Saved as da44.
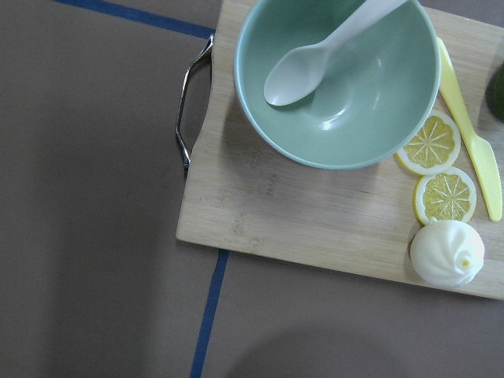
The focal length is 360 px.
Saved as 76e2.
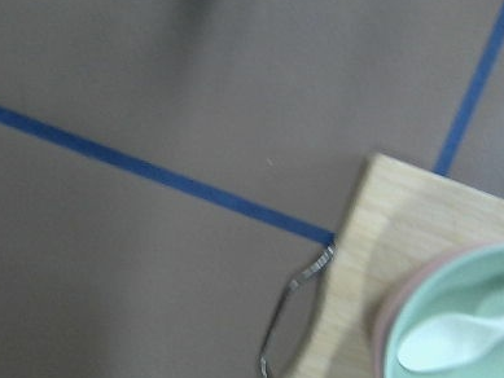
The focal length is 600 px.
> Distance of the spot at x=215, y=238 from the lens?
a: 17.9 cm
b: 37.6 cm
b: 37.6 cm
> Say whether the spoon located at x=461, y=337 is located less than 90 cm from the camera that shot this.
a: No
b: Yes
b: Yes
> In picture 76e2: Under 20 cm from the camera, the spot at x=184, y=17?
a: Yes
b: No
b: No
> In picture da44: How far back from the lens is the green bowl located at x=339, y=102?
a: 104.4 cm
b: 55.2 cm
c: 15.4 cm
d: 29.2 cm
d: 29.2 cm
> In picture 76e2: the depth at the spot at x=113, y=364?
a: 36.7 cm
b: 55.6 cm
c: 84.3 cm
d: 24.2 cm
a: 36.7 cm
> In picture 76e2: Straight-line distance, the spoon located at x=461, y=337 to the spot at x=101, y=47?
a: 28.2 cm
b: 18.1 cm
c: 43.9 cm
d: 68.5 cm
a: 28.2 cm
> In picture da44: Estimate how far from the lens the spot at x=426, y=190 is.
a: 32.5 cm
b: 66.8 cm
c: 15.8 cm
a: 32.5 cm
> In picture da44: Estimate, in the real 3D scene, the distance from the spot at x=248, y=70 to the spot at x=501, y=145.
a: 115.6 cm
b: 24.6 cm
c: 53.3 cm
b: 24.6 cm
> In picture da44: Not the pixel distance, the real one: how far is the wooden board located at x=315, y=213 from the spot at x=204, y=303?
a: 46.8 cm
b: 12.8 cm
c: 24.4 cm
b: 12.8 cm
